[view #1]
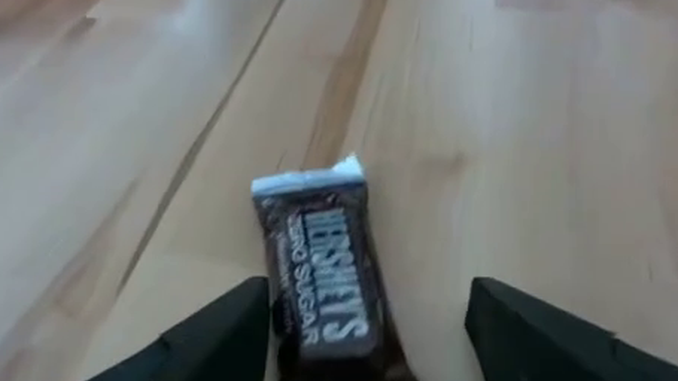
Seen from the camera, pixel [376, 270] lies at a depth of 112 mm.
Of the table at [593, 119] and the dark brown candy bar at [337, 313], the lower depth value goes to the dark brown candy bar.
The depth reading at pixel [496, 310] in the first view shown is 92 mm.
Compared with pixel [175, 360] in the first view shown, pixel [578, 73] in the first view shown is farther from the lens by 100 mm.
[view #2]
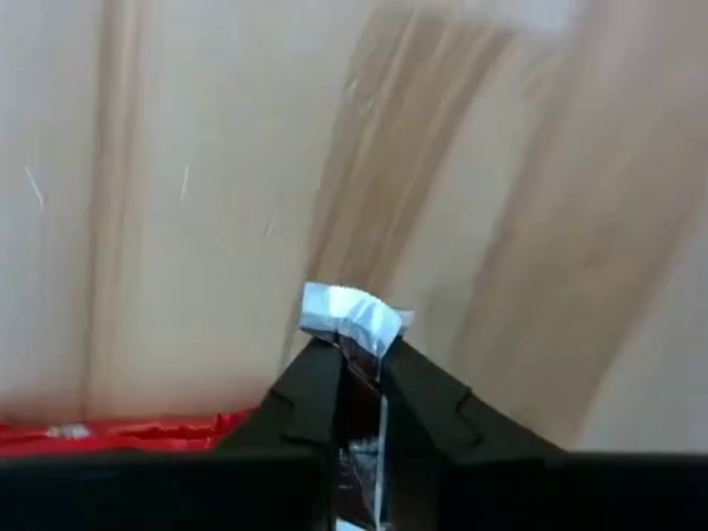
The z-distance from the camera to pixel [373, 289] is 125 mm.
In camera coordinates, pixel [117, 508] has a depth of 34 mm.
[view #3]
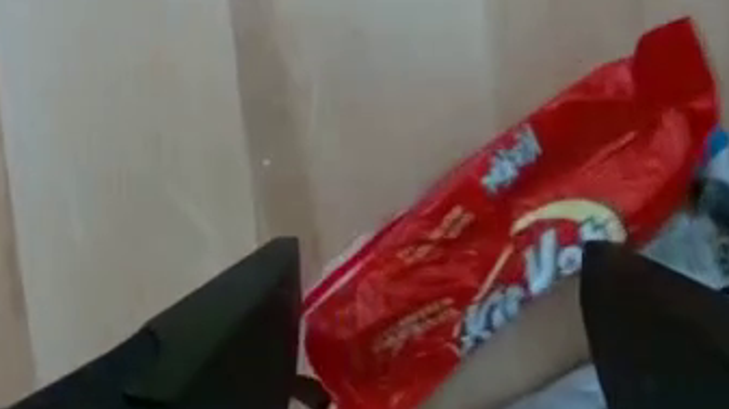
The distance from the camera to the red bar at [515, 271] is 116 mm.
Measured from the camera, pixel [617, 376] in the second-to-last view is 134 mm away.
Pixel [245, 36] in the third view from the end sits 193 mm from the camera.
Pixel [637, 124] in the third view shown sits 112 mm from the camera.
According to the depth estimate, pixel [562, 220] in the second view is 120 mm from the camera.
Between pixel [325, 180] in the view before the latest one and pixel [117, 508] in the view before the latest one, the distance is 92 mm.
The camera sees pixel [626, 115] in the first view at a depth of 150 mm.
